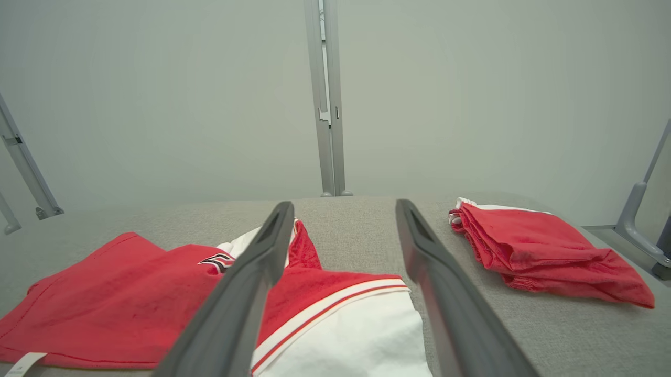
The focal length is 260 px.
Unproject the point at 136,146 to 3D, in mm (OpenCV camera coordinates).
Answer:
(-617, -127, 788)

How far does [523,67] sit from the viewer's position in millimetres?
671

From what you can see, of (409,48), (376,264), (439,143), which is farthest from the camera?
(439,143)

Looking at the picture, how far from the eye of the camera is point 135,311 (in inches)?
9.39

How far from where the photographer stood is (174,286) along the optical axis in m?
0.235

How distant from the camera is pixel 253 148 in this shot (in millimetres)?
779

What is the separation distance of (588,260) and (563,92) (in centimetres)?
67.0

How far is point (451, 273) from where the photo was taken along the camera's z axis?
73 millimetres

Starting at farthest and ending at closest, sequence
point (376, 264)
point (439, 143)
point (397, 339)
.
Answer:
point (439, 143) → point (376, 264) → point (397, 339)

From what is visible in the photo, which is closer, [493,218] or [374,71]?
[493,218]

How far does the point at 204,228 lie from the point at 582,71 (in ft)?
3.265

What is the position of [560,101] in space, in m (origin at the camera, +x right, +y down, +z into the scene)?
(0.633, -0.242, 0.699)

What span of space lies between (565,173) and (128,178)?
140.2cm

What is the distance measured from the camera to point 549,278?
0.251 metres

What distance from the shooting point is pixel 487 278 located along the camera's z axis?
0.290 m

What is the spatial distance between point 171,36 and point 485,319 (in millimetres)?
874

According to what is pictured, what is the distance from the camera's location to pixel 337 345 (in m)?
0.204

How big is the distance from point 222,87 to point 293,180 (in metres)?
0.332

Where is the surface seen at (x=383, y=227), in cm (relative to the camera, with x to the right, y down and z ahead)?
(7.5, 6.1, 39.1)

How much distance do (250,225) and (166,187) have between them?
23.51 inches

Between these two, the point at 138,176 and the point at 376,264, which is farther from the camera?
the point at 138,176

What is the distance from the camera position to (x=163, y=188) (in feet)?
2.761

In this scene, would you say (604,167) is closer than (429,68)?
No
